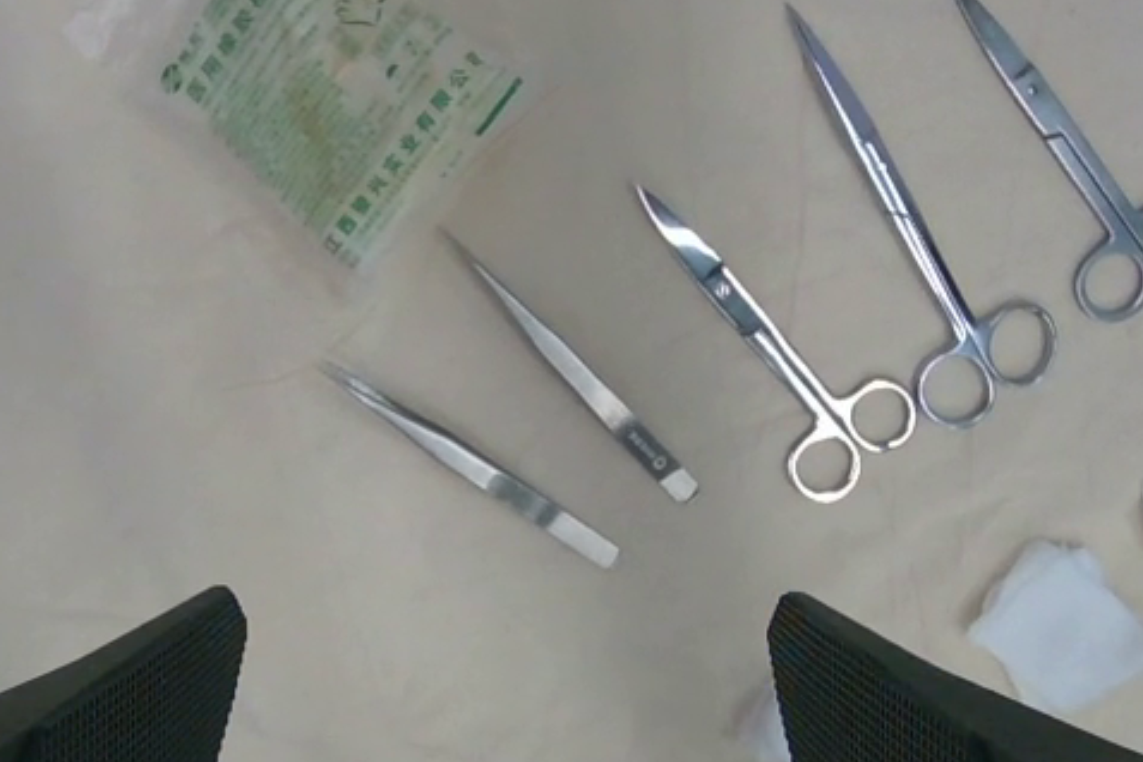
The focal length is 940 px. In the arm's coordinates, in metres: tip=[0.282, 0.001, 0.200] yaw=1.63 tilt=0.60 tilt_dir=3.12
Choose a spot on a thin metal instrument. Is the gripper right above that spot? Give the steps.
Thin metal instrument: at (430, 434)
Spot straight below the gripper: (482, 395)
Offset right in the picture: about -0.019 m
Offset up in the picture: about -0.013 m
Picture right, in the arm's axes = (cos(yaw), sin(yaw)) = (cos(1.63), sin(1.63)) = (-0.059, 0.998)
Picture up, in the arm's axes = (-sin(yaw), cos(yaw)) = (-0.998, -0.059)
Move = offset right * picture right + offset up * picture up = -0.019 * (-0.059, 0.998) + (-0.013) * (-0.998, -0.059) = (0.014, -0.018) m
Goal = tip + move = (0.282, 0.001) + (0.014, -0.018) = (0.296, -0.017) m
Length of the move = sqrt(0.014^2 + (-0.018)^2) = 0.023 m
Lined up (within 0.02 m)? 0.023 >= 0.02, so no
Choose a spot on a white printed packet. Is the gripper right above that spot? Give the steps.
White printed packet: at (295, 49)
Spot straight below the gripper: (482, 395)
Offset right in the picture: about -0.055 m
Offset up in the picture: about 0.107 m
Picture right, in the arm's axes = (cos(yaw), sin(yaw)) = (cos(1.63), sin(1.63)) = (-0.059, 0.998)
Picture up, in the arm's axes = (-sin(yaw), cos(yaw)) = (-0.998, -0.059)
Move = offset right * picture right + offset up * picture up = -0.055 * (-0.059, 0.998) + 0.107 * (-0.998, -0.059) = (-0.104, -0.061) m
Goal = tip + move = (0.282, 0.001) + (-0.104, -0.061) = (0.178, -0.060) m
Length of the move = sqrt((-0.104)^2 + (-0.061)^2) = 0.121 m
Lined up (within 0.02 m)? 0.121 >= 0.02, so no
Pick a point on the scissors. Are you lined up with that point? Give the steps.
Scissors: at (1127, 224)
Spot straight below the gripper: (482, 395)
Offset right in the picture: about 0.227 m
Offset up in the picture: about 0.060 m
Picture right, in the arm's axes = (cos(yaw), sin(yaw)) = (cos(1.63), sin(1.63)) = (-0.059, 0.998)
Picture up, in the arm's axes = (-sin(yaw), cos(yaw)) = (-0.998, -0.059)
Move = offset right * picture right + offset up * picture up = 0.227 * (-0.059, 0.998) + 0.060 * (-0.998, -0.059) = (-0.073, 0.223) m
Goal = tip + move = (0.282, 0.001) + (-0.073, 0.223) = (0.209, 0.224) m
Length of the move = sqrt((-0.073)^2 + 0.223^2) = 0.235 m
Lined up (within 0.02 m)? 0.235 >= 0.02, so no
